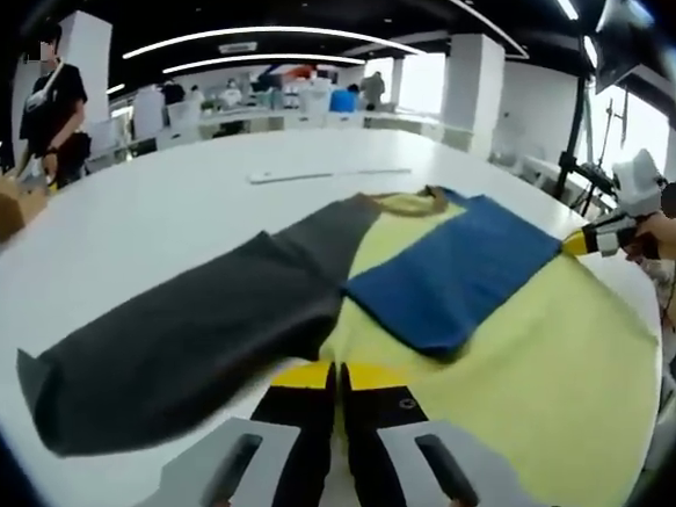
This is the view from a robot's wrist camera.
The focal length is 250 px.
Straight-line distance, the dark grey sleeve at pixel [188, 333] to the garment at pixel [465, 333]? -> 167 mm.
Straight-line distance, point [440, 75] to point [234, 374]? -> 5649 mm.
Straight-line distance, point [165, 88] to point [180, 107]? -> 2442 mm.
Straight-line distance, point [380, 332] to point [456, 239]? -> 139 mm.
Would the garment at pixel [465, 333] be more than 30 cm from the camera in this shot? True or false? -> False.
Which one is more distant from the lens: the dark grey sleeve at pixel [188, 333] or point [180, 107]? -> Point [180, 107].
